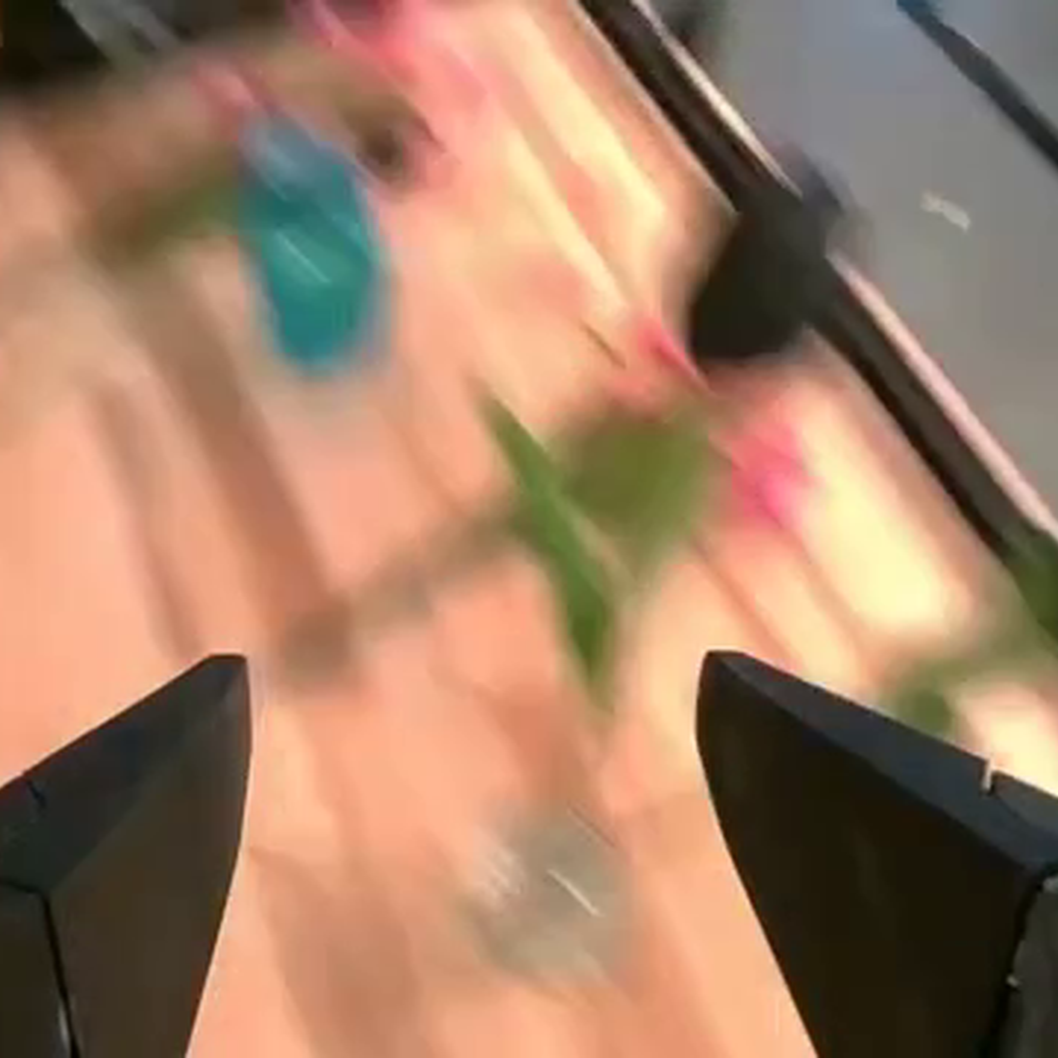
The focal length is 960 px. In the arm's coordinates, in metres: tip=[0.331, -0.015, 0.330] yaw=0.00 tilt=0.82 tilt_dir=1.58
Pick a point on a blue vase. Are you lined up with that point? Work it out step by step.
Blue vase: pixel (310, 236)
Spot straight below the gripper: (431, 922)
Offset right in the picture ≈ -0.054 m
Offset up in the picture ≈ 0.289 m
Picture right, in the arm's axes = (cos(yaw), sin(yaw)) = (cos(0.00), sin(0.00)) = (1.000, 0.000)
Picture up, in the arm's axes = (-sin(yaw), cos(yaw)) = (0.000, 1.000)
Move = offset right · picture right + offset up · picture up = -0.054 · (1.000, 0.000) + 0.289 · (0.000, 1.000) = (-0.054, 0.289) m
Target = tip + move = (0.331, -0.015) + (-0.054, 0.289) = (0.277, 0.274) m
Length of the move = √((-0.054)² + 0.289²) = 0.294 m
Lined up (within 0.02 m)? 0.294 ≥ 0.02, so no
